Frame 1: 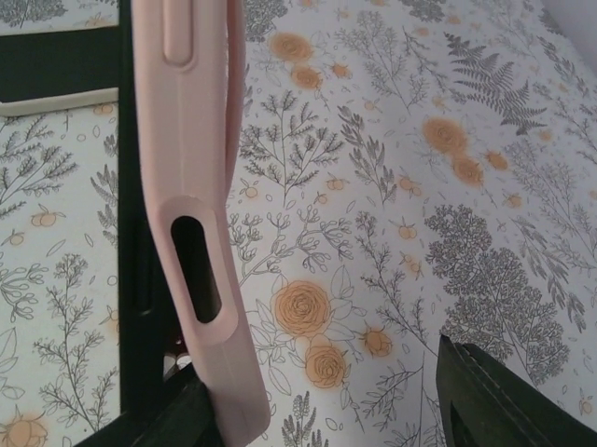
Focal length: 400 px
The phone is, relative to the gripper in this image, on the left.
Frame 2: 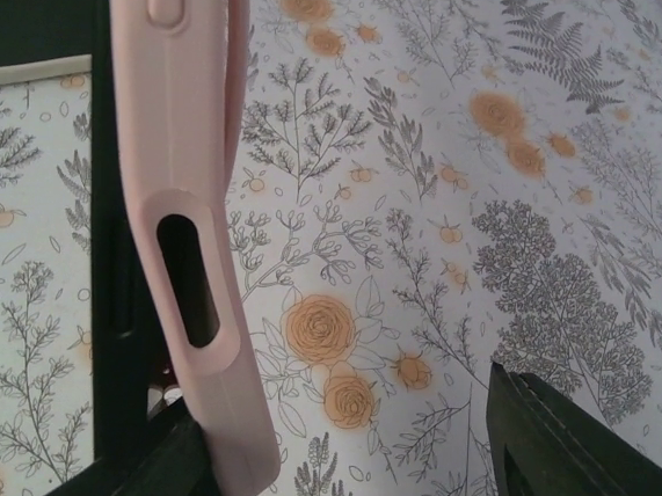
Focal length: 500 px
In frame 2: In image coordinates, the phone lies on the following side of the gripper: left.
